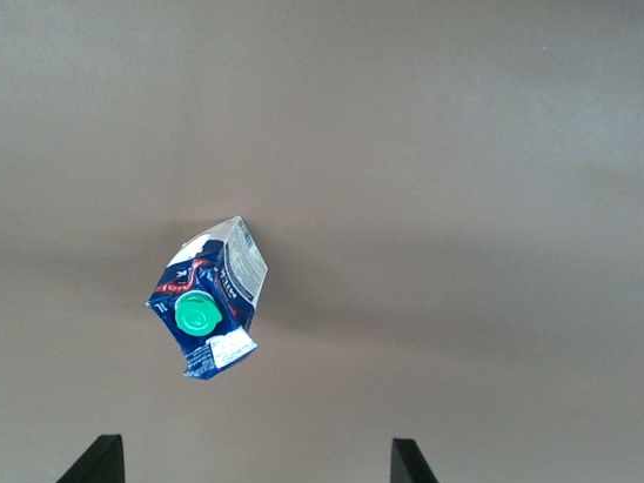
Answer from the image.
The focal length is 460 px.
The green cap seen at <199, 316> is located 0.195 metres from the end effector's fingertips.
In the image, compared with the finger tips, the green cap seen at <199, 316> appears higher.
